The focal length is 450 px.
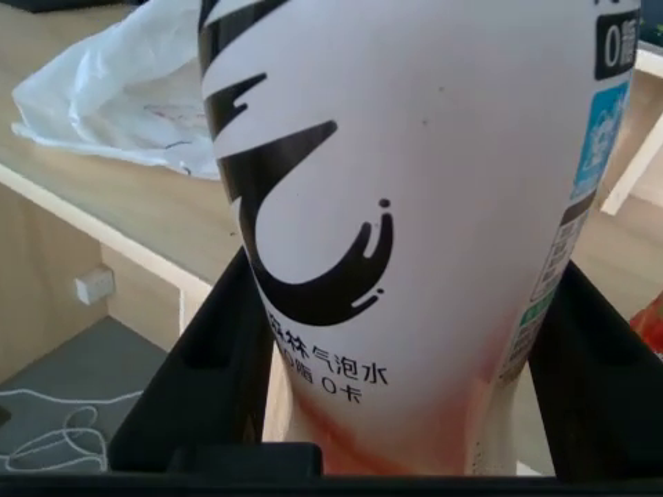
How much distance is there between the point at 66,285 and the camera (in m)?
1.30

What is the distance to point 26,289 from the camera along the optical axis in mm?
1209

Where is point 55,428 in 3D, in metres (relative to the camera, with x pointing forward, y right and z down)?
(1.239, -0.724, 0.476)

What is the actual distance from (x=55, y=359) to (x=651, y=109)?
5.131 ft

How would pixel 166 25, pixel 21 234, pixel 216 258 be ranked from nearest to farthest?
pixel 216 258 < pixel 166 25 < pixel 21 234

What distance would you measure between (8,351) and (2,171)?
3.751ft

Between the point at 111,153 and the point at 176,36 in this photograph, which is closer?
the point at 111,153

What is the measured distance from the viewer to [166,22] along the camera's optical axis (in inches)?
20.58

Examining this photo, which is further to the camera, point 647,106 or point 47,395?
point 47,395

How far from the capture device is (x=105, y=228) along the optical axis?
317 mm

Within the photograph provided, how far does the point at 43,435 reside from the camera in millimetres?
1219

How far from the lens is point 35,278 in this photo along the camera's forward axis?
1.21 meters

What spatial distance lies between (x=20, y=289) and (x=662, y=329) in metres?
1.35

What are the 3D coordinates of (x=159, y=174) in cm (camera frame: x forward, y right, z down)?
(37.4, -13.8, -5.9)

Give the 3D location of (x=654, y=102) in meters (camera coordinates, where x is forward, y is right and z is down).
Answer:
(0.534, 0.403, -0.183)

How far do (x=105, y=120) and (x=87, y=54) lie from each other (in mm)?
79

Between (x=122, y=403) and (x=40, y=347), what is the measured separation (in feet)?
0.94

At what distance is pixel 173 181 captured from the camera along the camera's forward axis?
370mm

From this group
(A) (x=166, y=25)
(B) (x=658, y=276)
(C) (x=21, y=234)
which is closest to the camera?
(B) (x=658, y=276)

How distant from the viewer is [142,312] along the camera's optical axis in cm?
145.1

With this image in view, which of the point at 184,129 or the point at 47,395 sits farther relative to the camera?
the point at 47,395

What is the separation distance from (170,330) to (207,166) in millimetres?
1160

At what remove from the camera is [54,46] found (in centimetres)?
58.6
